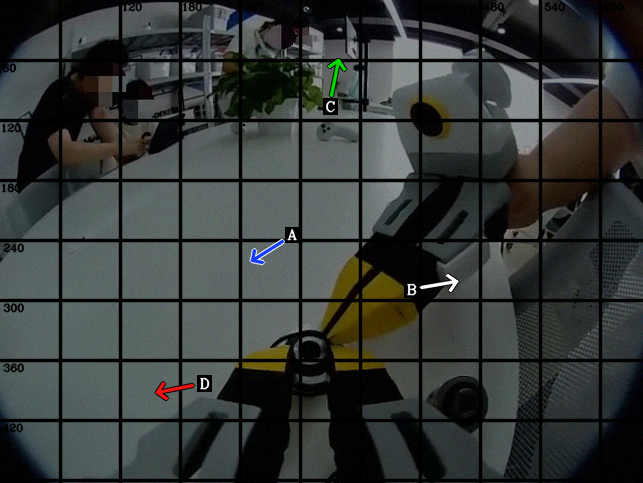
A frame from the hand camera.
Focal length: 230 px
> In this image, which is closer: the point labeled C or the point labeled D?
point labeled D
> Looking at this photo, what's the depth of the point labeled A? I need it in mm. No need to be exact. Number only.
211
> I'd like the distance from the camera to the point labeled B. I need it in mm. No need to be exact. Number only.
97
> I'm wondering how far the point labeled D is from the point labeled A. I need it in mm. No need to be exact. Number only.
149
